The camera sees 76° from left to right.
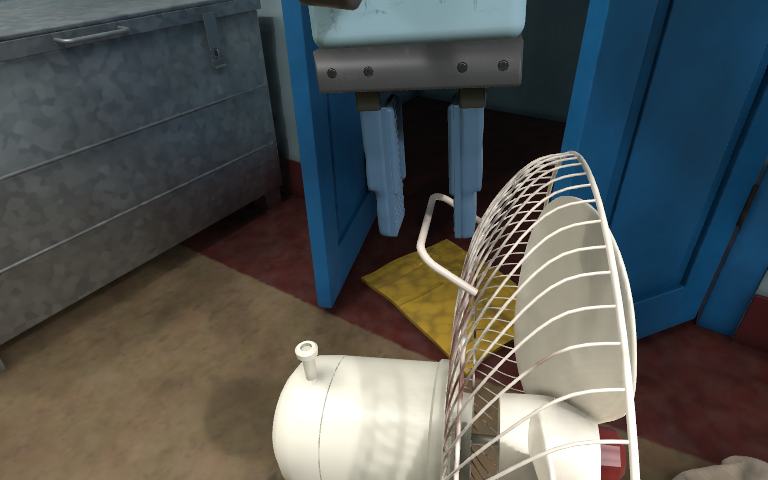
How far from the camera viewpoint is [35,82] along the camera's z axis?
2.810 ft

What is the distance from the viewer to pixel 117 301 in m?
1.131

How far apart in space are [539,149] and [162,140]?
1281 mm

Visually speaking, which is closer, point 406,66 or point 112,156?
point 406,66

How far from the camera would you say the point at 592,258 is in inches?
12.35

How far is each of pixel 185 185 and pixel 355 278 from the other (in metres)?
0.463

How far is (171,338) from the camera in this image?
40.51 inches

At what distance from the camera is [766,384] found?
903 millimetres

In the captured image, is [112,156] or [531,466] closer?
[531,466]

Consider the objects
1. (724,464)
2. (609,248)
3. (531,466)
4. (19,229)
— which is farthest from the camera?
(19,229)

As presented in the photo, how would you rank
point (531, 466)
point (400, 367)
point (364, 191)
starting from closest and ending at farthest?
point (531, 466) → point (400, 367) → point (364, 191)

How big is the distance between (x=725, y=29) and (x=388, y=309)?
759mm

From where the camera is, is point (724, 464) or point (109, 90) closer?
point (724, 464)

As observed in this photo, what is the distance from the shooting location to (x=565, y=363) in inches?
14.05

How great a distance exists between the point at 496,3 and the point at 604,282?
0.179 m

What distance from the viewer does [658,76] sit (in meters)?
0.641

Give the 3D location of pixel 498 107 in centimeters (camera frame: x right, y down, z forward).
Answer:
(50.0, -57.9, 215.2)

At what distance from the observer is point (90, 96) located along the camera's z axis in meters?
0.939

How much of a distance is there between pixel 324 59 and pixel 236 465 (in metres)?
0.744

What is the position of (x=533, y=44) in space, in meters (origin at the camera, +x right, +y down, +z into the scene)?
(0.591, -0.773, 1.948)

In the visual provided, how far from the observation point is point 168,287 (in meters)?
1.171

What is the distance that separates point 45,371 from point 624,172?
1.097 meters

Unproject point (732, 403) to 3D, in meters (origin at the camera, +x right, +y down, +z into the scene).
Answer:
(0.615, 0.289, 0.870)
